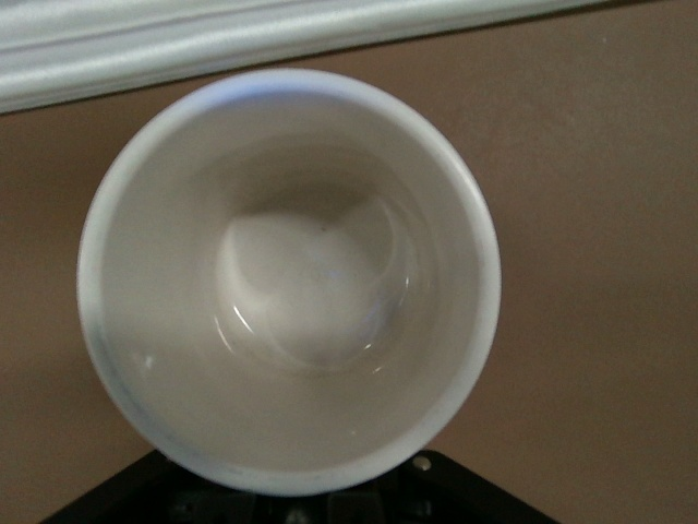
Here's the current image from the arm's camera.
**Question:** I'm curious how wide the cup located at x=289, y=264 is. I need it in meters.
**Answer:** roughly 0.095m

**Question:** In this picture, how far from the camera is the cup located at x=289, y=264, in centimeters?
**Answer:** Estimated at 17.0cm.

